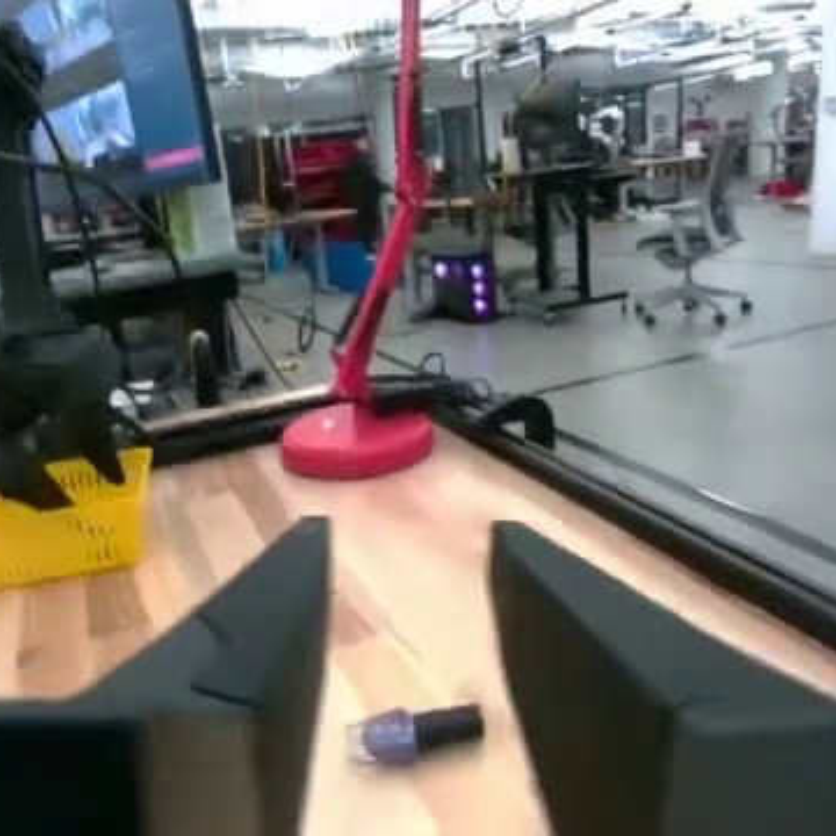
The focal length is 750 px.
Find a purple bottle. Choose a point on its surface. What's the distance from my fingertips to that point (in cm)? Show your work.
Where the fingertips would meet: pixel (413, 550), depth ≈ 10.9 cm
Purple bottle: pixel (414, 732), depth ≈ 34.1 cm
Ahead = object depth − fingertip depth = 34.1 − 10.9 = 23.2 cm
Right of the fingertips ≈ 2.3 cm
Down from the fingertips ≈ 12.3 cm
Total distance = √(ahead² + right² + down²) = √(23.2² + 2.3² + 12.3²) = 26.4 cm
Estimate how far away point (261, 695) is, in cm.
6.0
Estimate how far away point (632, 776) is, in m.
0.063
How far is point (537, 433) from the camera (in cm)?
70.9
